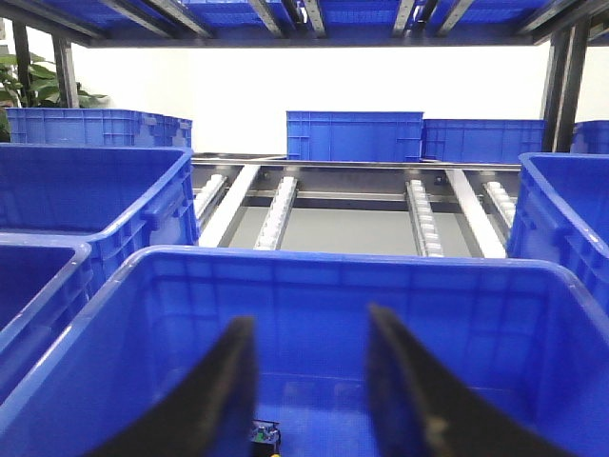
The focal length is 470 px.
The camera's distance to pixel (x=25, y=392) comes out to 0.321m.
Between pixel (x=454, y=306) and pixel (x=233, y=429), the one closer to the camera is pixel (x=233, y=429).
The Euclidean distance from pixel (x=455, y=127) to pixel (x=571, y=97) measures 0.410m.
For pixel (x=363, y=188) versus pixel (x=571, y=97), closer to the camera is pixel (x=363, y=188).
